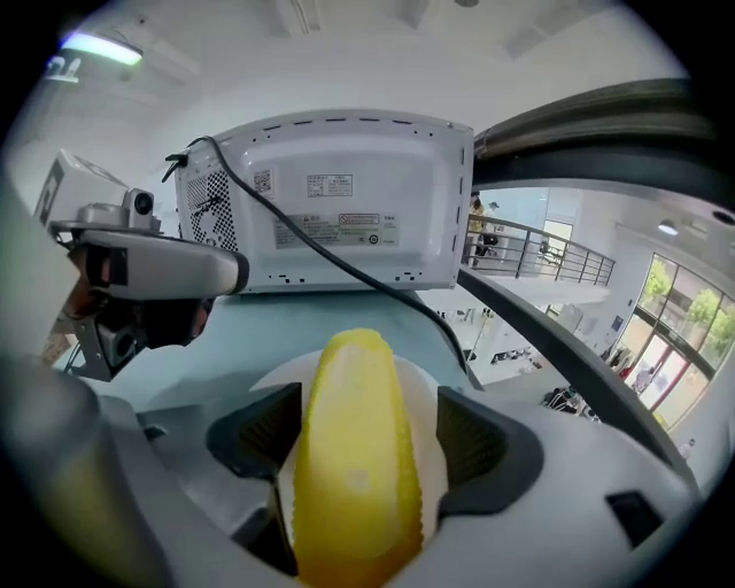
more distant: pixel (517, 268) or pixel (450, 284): Pixel (517, 268).
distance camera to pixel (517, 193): 344.4 centimetres.
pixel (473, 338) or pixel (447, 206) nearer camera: Pixel (447, 206).
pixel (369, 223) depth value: 17.7 centimetres.
